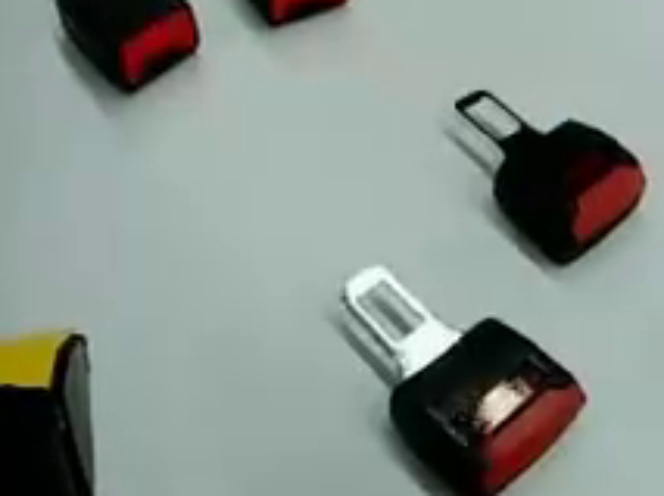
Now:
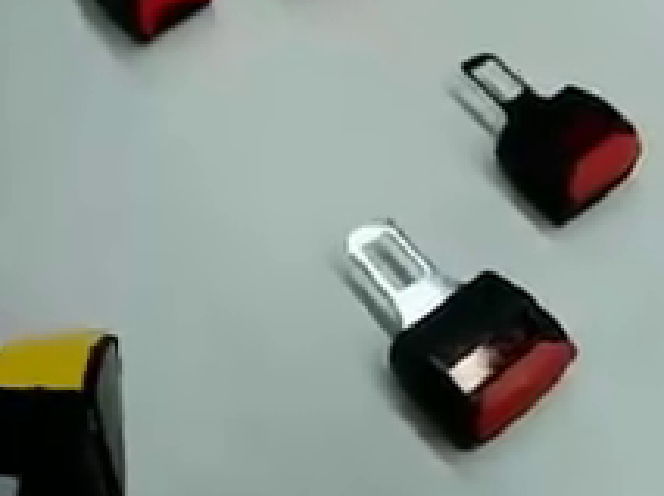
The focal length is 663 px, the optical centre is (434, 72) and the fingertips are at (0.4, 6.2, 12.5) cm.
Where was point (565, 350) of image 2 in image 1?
[574, 397]
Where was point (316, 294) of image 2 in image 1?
[312, 346]
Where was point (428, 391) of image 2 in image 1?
[431, 445]
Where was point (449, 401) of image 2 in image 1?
[453, 455]
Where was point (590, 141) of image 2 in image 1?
[592, 177]
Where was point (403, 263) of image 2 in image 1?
[401, 312]
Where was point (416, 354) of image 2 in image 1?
[416, 406]
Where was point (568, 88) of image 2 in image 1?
[568, 122]
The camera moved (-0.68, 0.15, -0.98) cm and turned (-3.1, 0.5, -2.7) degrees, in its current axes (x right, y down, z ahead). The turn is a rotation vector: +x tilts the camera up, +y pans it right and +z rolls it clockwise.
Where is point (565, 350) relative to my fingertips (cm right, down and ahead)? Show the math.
Match in image 1: (574, 397)
Lens distortion: too large to triangulate
Depth ≈ 21.6 cm
Right of the camera ≈ 4.6 cm
Down from the camera ≈ 9.8 cm
From the fingertips = (right, down, depth) - fingertips = (4.6, 9.8, 21.6) - (0.4, 6.2, 12.5) = (4.2, 3.6, 9.1) cm
Between the fingers? no
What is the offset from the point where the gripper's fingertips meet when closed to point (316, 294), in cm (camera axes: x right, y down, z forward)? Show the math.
Match in image 1: (312, 346)
Lens distortion: too large to triangulate
Depth ≈ 24.0 cm
Right of the camera ≈ -4.5 cm
Down from the camera ≈ 8.5 cm
From the fingertips = (right, down, depth) - fingertips = (-4.5, 8.5, 24.0) - (0.4, 6.2, 12.5) = (-4.9, 2.3, 11.5) cm
Between the fingers? no
